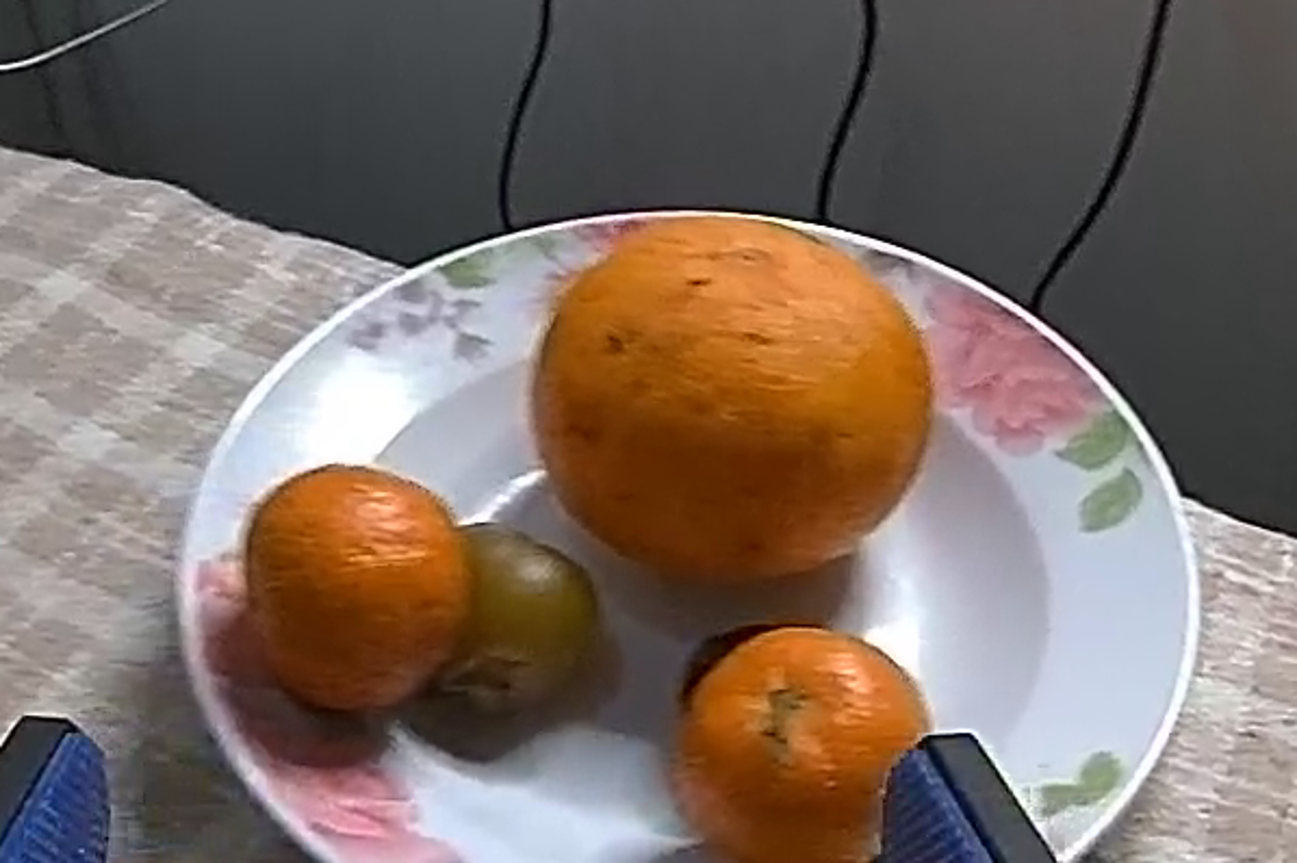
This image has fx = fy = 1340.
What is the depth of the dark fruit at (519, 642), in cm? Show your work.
True size ≈ 2.9 cm
Opposite edges: (508, 713), (536, 542)
Size in pixels = sqrt((536 - 508)^2 + (713 - 542)^2) = 173 px
Distance from the camera = focal length * true size / size in pixels = 1340 * 2.9 / 173 = 22.5 cm
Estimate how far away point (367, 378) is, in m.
0.269
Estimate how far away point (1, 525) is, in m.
0.280
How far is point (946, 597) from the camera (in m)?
0.235
